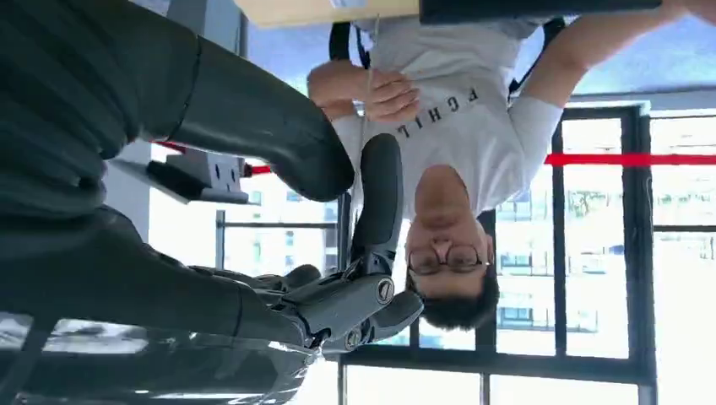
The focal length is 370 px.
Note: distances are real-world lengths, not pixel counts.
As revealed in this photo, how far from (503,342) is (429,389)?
66.3 cm

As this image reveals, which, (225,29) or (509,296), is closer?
(225,29)

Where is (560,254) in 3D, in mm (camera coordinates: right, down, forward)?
(1482, 363, 2672)

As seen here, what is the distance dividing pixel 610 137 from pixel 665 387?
1.86 m

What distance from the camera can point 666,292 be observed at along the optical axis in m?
2.54

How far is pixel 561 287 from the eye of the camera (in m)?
2.66

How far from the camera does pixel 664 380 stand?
2.50 metres

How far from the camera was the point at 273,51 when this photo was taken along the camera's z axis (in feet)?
7.53

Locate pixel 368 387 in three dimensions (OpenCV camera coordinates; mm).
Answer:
(76, 1426, 2836)

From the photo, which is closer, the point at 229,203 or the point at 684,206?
the point at 229,203

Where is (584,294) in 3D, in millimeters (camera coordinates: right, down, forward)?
(1639, 646, 2629)

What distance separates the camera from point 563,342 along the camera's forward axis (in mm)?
2644

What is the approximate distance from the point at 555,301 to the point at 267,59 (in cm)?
266.6

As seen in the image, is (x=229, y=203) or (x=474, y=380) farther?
(x=474, y=380)

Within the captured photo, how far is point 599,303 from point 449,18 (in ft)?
9.49

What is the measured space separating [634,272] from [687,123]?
1.33m

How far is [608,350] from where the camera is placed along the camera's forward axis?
2579 millimetres

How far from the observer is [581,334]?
261.6cm

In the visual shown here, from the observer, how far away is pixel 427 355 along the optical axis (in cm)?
271.5

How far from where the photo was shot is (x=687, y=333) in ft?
8.19

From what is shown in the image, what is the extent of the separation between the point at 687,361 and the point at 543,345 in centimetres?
91.9
